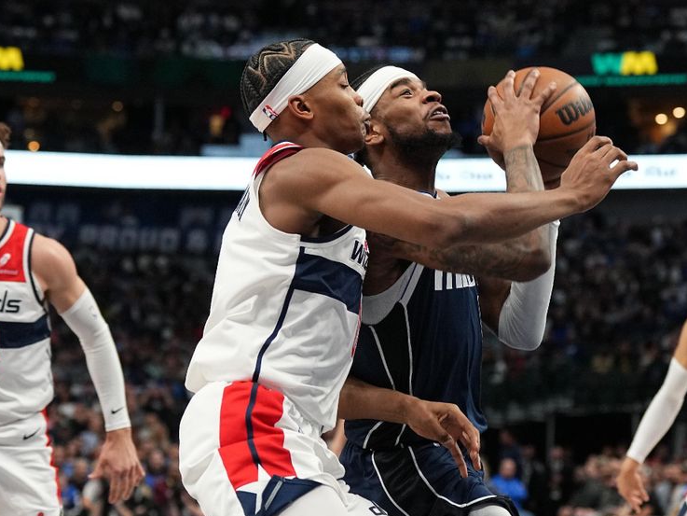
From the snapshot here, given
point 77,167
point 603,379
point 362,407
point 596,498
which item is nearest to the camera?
point 362,407

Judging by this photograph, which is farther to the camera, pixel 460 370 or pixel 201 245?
pixel 201 245

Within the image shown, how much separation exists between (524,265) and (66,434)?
1195 cm

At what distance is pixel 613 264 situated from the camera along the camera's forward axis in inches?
993

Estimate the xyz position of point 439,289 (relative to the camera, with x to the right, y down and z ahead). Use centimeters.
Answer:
(35, 11, 386)

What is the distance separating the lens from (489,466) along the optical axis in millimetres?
17735

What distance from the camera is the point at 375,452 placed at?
3.96 meters

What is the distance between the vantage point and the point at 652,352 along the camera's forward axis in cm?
1991

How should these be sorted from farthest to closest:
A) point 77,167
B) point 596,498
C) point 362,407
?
point 77,167 → point 596,498 → point 362,407

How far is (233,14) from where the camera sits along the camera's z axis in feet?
90.8

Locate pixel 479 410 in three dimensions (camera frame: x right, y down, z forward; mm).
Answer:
(509, 568, 4014)

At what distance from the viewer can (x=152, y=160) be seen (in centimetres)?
2506

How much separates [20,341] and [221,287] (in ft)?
7.82

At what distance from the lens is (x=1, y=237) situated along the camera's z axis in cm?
532

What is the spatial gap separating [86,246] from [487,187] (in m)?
9.91

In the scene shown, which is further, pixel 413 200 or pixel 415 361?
pixel 415 361

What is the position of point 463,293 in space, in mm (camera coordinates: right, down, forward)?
(439, 129, 3913)

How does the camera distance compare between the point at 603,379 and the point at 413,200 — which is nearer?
the point at 413,200

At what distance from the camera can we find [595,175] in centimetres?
308

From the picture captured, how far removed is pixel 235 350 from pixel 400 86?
138cm

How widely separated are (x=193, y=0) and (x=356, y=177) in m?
29.5

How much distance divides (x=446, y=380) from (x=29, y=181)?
2197cm

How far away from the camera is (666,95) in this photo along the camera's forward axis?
27625 millimetres
